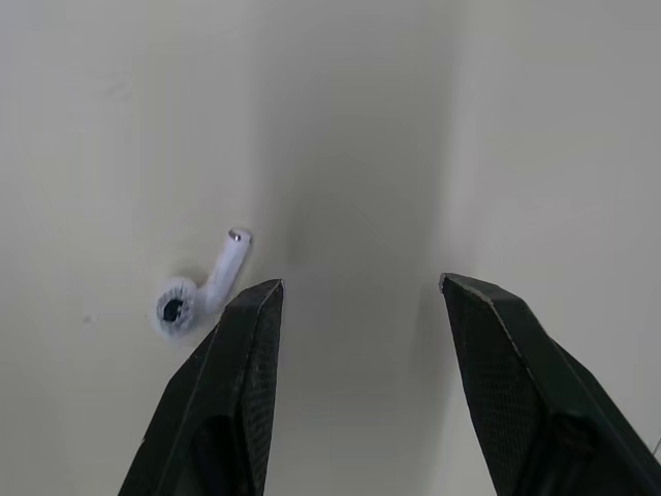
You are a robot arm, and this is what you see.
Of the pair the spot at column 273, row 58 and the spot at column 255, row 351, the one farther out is the spot at column 273, row 58.
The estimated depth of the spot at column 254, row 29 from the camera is 9.7 cm.
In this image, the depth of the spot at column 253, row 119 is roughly 10.2 cm.
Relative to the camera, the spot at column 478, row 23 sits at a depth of 10.2 cm.
